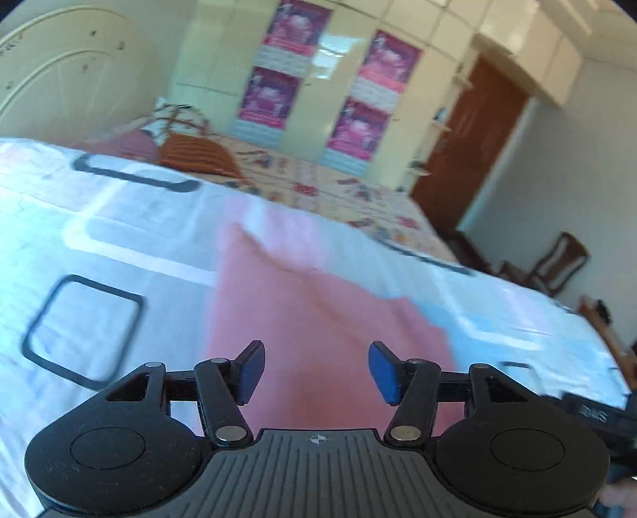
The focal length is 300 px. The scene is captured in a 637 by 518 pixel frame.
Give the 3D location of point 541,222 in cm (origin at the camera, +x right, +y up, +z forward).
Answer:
(211.6, 50.3, 223.4)

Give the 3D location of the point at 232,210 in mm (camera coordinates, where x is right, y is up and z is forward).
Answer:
(-133, 100, 435)

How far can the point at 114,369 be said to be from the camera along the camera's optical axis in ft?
0.63

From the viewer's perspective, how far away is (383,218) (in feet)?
4.85

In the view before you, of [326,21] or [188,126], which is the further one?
[326,21]

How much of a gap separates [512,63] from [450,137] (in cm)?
108.3

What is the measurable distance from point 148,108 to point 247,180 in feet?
3.63

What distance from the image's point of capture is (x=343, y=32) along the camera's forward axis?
5.310 ft

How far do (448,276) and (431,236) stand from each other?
110.2cm

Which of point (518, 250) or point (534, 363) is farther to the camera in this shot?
point (518, 250)

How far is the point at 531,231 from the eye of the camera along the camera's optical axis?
2350 millimetres

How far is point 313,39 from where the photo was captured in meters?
1.65

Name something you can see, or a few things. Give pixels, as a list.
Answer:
- pink garment (319, 319)

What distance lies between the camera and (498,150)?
8.838ft

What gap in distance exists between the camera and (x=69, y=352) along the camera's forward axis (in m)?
0.18

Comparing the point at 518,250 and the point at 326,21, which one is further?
the point at 518,250

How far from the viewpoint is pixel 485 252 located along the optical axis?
2949mm

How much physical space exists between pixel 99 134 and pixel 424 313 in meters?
1.61
